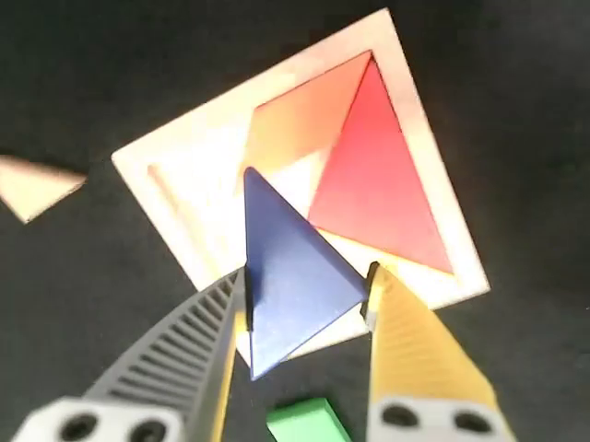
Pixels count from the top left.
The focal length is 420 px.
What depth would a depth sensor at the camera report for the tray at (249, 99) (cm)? 16.4 cm
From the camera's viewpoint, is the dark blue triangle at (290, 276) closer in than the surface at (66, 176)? yep
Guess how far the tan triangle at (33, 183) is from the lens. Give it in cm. 18.7 cm
